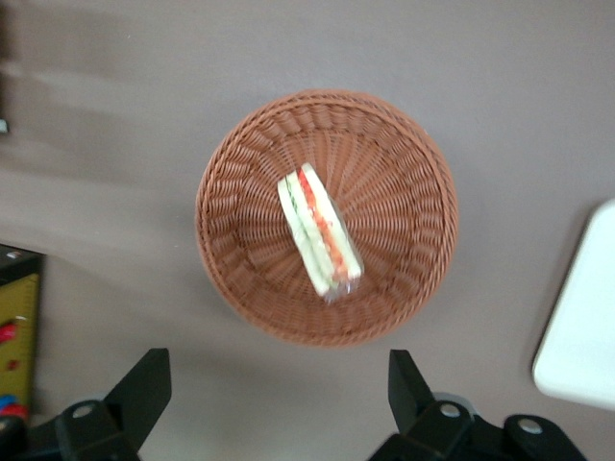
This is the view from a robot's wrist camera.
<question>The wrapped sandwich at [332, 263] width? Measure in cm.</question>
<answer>5.3cm</answer>
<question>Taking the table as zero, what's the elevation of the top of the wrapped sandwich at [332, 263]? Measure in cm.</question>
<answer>12.9cm</answer>
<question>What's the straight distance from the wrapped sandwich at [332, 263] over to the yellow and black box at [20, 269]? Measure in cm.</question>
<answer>39.1cm</answer>
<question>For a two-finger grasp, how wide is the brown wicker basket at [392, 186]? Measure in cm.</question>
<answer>29.0cm</answer>
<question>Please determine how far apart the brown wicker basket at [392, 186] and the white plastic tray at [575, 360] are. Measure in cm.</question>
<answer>34.9cm</answer>
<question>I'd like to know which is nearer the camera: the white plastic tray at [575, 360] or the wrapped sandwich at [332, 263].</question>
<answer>the wrapped sandwich</answer>
